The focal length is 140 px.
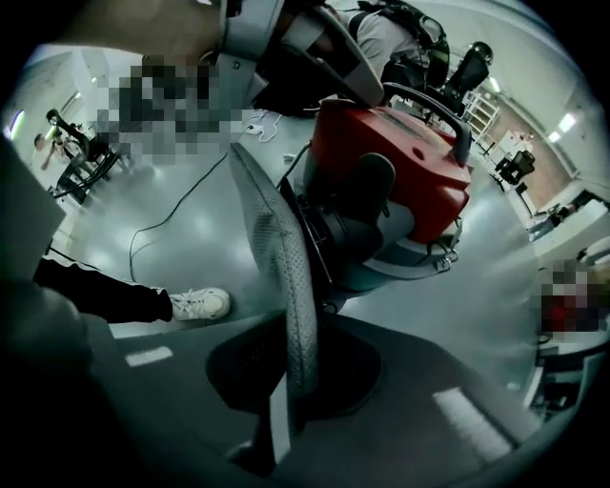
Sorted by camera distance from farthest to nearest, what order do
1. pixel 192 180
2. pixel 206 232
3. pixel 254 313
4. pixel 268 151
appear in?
1. pixel 268 151
2. pixel 192 180
3. pixel 206 232
4. pixel 254 313

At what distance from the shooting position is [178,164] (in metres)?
0.687

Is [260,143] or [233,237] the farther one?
[260,143]

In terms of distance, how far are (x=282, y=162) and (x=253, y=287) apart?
64.2 cm

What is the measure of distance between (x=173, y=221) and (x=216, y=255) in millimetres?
315

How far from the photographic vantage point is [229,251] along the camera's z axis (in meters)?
0.512

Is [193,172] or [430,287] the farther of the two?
[193,172]

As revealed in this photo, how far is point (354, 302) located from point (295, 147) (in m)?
0.877

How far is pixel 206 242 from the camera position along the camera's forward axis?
1.690 feet

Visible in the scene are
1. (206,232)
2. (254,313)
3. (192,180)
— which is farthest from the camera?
(192,180)

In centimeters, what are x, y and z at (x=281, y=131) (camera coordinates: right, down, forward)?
(-15.6, -75.9, 85.6)

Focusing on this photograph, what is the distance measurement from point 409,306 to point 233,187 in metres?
0.946

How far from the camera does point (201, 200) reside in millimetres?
589

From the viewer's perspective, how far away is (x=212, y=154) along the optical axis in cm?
72.8

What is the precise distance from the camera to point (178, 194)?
59.4 cm

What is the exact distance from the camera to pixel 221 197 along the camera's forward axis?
1.971 ft

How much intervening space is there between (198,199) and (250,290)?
0.505 meters

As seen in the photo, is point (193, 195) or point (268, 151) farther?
point (268, 151)

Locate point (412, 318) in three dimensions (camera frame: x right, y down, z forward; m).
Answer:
(0.441, 0.323, 0.462)

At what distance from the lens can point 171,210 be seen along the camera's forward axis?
0.556m

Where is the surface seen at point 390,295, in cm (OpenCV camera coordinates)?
(33.8, 22.0, 49.4)

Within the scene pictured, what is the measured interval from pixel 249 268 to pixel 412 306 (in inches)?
26.28

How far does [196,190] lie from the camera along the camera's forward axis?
24.08 inches
